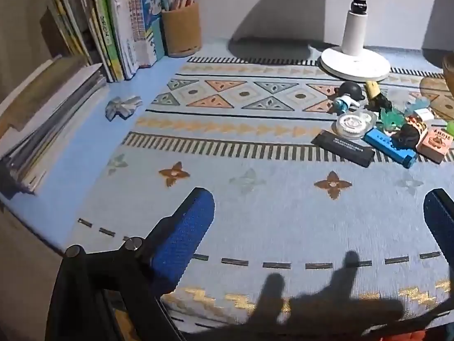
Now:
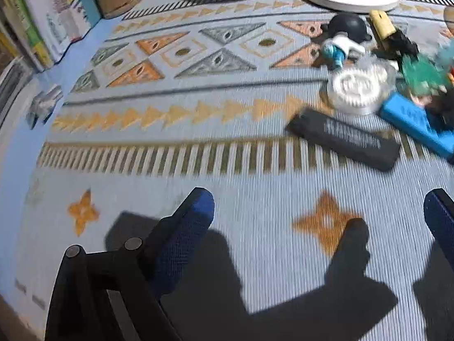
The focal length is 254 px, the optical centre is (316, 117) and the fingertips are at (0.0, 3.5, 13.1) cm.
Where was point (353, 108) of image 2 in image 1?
[350, 134]
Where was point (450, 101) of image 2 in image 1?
[404, 131]
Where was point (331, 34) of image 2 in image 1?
[340, 94]
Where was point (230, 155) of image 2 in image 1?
[281, 151]
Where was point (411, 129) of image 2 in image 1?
[381, 146]
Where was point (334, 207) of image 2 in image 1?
[337, 178]
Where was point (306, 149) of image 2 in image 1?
[323, 152]
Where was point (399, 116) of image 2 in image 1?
[375, 139]
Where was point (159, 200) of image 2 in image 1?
[237, 170]
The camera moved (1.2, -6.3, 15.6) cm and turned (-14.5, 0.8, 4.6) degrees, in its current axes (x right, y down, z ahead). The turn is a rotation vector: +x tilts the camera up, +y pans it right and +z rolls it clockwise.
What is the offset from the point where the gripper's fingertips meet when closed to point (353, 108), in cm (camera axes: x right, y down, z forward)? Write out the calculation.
Same point in image 1: (350, 134)
Lens distortion: small
Without the rotation = (350, 134) rotated by (14.5, -0.8, -4.6) degrees = (346, 67)
Disparity in y = 67 - 108 = -41 px
Pixels from centre = 67 - 117 = -50 px
Depth = (focal length * move down - pixels from centre * move ahead) / disparity = (254 * (-6.3) - (-50) * 15.6) / (-41) = (-1600.2 - (-780)) / (-41) = -820.2 / (-41) = 20.0 cm
Right of the camera = (x - centre x) * depth / focal length = (353 - 316) * 20.0 / 254 = 2.9 cm
Down from the camera = (y - centre y) * depth / focal length = (108 - 117) * 20.0 / 254 = -0.7 cm
Offset = (right, down, depth) - fingertips = (2.9, -0.7, 20.0) - (0.0, 3.5, 13.1) = (2.9, -4.2, 6.9) cm
Is that point where the fingertips would close? no
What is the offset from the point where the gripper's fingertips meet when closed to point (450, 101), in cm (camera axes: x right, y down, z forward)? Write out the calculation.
Same point in image 1: (404, 131)
Lens distortion: too large to triangulate
Depth ~ 17.4 cm
Right of the camera ~ 10.2 cm
Down from the camera ~ -1.2 cm
Offset = (right, down, depth) - fingertips = (10.2, -1.2, 17.4) - (0.0, 3.5, 13.1) = (10.2, -4.7, 4.3) cm
Is that point where the fingertips would close? no
